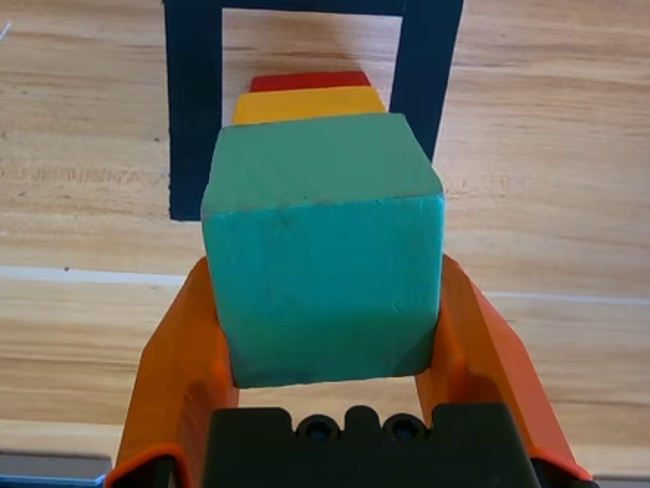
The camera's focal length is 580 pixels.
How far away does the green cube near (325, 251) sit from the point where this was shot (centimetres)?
10.0 cm

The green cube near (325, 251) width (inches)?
1.6 in

